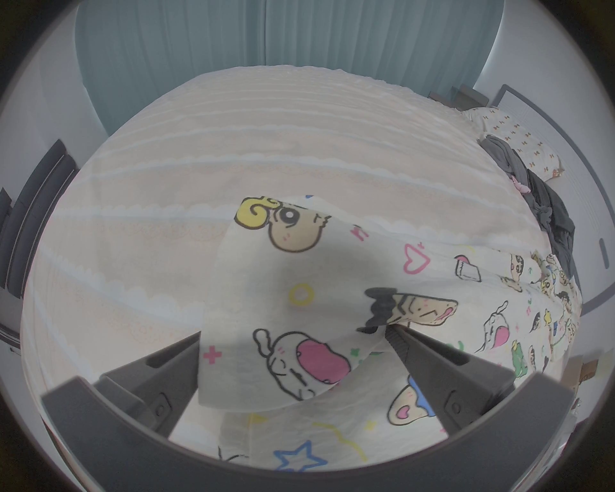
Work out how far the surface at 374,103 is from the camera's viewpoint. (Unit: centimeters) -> 30.7
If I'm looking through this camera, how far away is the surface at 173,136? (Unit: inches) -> 7.3
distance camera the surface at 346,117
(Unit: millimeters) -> 236
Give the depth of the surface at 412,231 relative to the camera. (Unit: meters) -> 0.130
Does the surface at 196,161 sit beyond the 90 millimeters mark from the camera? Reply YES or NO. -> YES
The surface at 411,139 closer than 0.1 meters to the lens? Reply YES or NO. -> NO
